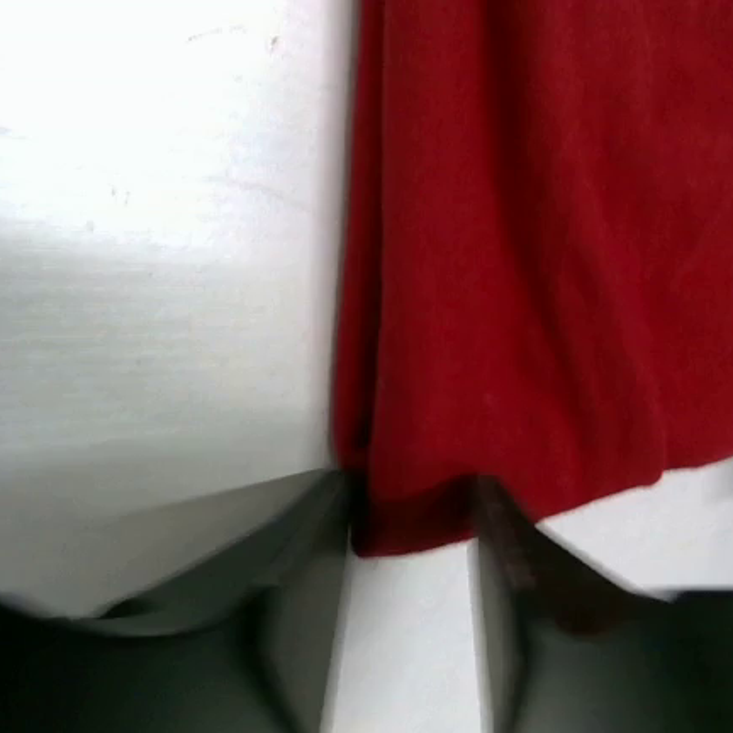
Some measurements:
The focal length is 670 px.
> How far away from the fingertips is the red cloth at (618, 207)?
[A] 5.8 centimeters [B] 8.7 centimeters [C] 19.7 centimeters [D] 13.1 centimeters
B
